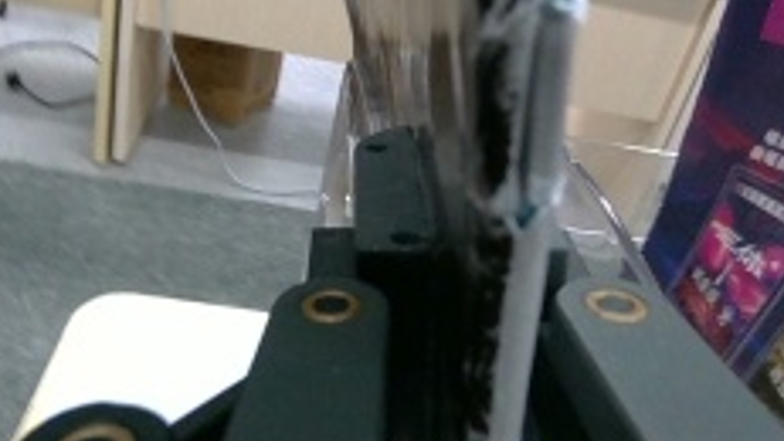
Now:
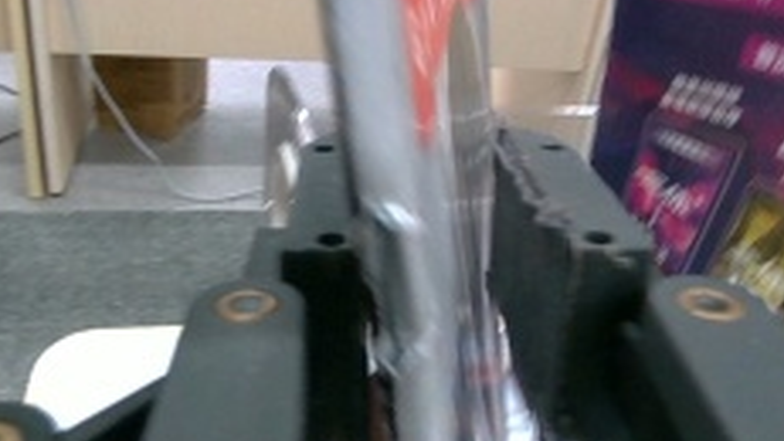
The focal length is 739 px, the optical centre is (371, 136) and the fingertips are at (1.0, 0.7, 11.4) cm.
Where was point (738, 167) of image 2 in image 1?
out of view
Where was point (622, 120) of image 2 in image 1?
[704, 168]
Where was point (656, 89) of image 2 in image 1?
[746, 141]
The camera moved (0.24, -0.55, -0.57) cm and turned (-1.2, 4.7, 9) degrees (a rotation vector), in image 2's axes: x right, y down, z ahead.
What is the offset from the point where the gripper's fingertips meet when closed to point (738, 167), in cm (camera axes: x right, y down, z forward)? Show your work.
In image 1: out of view, so can't triangulate
Depth ≈ 23.0 cm
Right of the camera = (x − centre x) × depth ÷ focal length = (738 − 371) × 23.0 ÷ 739 = 11.4 cm
Down from the camera = (y − centre y) × depth ÷ focal length = (167 − 136) × 23.0 ÷ 739 = 1.0 cm
Offset = (right, down, depth) − fingertips = (11.4, 1.0, 23.0) − (1.0, 0.7, 11.4) = (10.4, 0.3, 11.6) cm
Between the fingers? no
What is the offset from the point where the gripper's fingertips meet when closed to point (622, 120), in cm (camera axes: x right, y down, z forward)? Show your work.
In image 1: (704, 168)
Lens distortion: small, but the point shifts too little to triangulate reliably
Depth ≈ 27.6 cm
Right of the camera = (x − centre x) × depth ÷ focal length = (622 − 371) × 27.6 ÷ 739 = 9.4 cm
Down from the camera = (y − centre y) × depth ÷ focal length = (120 − 136) × 27.6 ÷ 739 = -0.6 cm
Offset = (right, down, depth) − fingertips = (9.4, -0.6, 27.6) − (1.0, 0.7, 11.4) = (8.4, -1.3, 16.2) cm
Between the fingers? no
